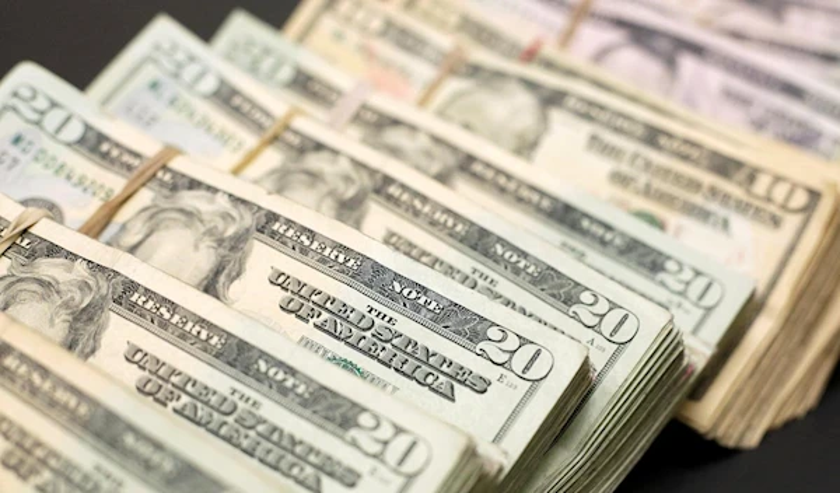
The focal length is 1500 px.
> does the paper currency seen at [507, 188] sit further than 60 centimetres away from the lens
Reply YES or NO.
NO
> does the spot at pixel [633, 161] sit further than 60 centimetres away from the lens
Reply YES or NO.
NO
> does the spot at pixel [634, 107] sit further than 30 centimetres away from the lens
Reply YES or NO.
YES
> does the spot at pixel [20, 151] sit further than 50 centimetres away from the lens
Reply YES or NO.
NO
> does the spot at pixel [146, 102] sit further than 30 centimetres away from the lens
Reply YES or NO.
YES
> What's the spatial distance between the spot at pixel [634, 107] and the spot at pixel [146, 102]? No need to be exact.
The distance separating the spot at pixel [634, 107] and the spot at pixel [146, 102] is roughly 5 inches.
